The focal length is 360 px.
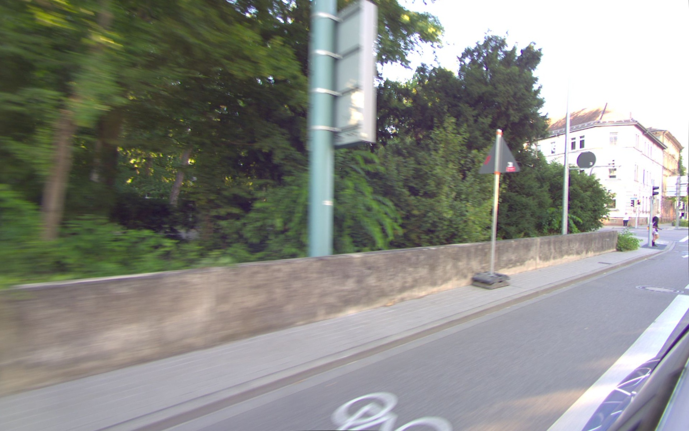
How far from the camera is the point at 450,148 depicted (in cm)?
1119

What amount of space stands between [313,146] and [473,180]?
18.1ft

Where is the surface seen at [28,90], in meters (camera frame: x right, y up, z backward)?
(-4.02, 1.49, -4.59)

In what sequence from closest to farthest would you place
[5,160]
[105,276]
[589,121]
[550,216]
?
1. [105,276]
2. [5,160]
3. [550,216]
4. [589,121]

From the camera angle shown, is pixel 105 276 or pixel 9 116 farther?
pixel 9 116

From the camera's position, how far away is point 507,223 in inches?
458

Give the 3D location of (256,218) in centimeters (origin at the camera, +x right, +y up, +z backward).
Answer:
(-161, -14, -689)

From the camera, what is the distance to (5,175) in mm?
5571

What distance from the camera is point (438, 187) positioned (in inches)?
328

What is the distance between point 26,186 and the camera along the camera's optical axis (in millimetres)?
6995

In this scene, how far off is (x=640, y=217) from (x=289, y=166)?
48.4 metres

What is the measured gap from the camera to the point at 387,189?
8328 mm

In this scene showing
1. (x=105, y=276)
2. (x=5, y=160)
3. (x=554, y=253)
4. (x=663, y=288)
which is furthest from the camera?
(x=554, y=253)

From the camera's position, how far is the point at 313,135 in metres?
5.20

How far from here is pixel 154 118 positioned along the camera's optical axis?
309 inches

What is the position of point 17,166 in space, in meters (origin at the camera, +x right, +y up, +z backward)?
(-5.38, 0.72, -5.96)

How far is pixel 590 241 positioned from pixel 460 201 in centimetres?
644

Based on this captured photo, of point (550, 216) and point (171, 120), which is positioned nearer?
point (171, 120)

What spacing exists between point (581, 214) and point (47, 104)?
1655cm

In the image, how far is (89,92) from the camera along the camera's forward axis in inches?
144

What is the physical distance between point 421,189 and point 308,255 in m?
3.96

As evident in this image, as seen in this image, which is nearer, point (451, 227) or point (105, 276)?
point (105, 276)

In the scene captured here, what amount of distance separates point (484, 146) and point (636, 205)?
46589 mm
